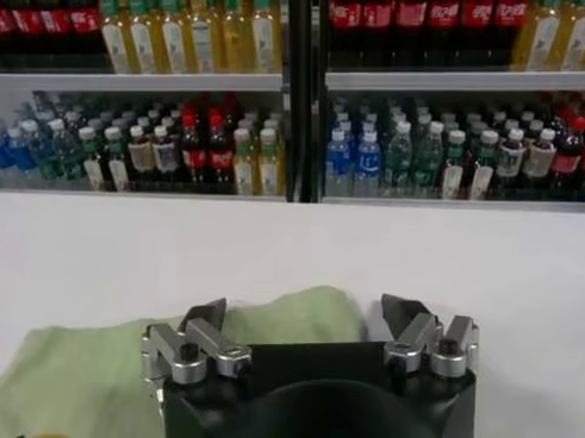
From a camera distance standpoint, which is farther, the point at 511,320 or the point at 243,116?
the point at 243,116

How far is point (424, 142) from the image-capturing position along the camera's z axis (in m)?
1.010

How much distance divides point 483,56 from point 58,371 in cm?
103.4

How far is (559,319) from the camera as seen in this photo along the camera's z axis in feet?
0.733

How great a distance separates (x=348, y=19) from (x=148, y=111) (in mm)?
672

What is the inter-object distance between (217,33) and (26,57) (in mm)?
503

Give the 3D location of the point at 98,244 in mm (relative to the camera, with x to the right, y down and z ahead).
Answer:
(-139, 18, 280)

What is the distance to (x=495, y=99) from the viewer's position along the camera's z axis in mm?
1167

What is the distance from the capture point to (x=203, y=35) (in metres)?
0.937

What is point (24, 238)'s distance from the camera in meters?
0.287

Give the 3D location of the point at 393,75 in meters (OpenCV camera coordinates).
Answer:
(0.234, -0.331, 0.908)

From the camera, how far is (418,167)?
41.31 inches

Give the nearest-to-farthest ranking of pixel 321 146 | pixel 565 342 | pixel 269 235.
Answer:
pixel 565 342
pixel 269 235
pixel 321 146

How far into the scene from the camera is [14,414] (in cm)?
17.7

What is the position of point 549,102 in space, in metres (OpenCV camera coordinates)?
(0.733, -0.330, 1.108)

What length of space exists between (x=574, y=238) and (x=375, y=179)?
0.796 m

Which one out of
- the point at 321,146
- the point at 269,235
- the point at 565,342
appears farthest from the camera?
the point at 321,146

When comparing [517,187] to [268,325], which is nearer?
[268,325]

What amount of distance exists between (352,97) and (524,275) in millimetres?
1020

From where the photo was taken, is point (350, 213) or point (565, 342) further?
point (350, 213)

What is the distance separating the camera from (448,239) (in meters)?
0.281

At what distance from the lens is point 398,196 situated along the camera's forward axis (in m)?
1.085

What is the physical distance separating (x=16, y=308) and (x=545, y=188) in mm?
1187
